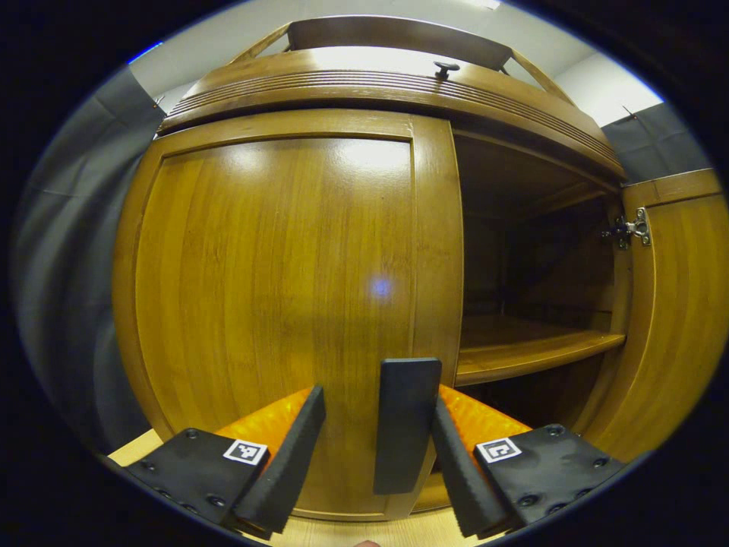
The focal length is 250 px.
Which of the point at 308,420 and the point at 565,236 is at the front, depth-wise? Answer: The point at 308,420
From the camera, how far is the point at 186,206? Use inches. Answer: 5.4 inches
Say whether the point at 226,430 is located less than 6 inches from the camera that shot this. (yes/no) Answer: Yes
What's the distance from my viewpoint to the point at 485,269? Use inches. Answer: 21.0 inches
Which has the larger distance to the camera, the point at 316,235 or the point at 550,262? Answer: The point at 550,262
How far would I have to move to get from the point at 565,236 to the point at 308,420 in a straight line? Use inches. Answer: 18.2 inches
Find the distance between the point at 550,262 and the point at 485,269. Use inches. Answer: 7.2 inches
